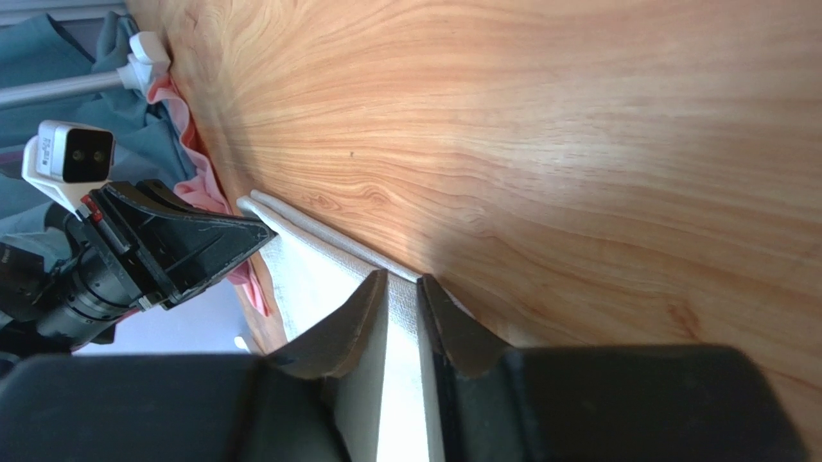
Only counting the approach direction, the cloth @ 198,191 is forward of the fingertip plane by 27 centimetres.
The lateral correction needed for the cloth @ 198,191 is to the left.
